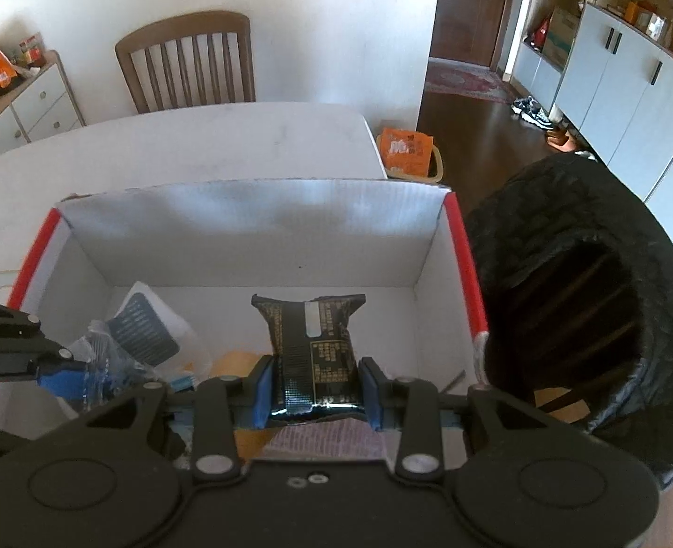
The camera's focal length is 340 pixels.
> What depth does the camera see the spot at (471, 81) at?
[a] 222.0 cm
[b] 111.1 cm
a
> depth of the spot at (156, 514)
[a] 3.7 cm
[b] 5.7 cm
a
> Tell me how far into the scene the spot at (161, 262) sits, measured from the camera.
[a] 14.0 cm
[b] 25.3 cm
b
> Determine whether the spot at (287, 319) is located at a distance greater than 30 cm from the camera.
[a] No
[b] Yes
a
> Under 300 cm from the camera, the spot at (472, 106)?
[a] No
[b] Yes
b
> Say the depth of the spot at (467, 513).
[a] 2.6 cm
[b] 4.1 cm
b
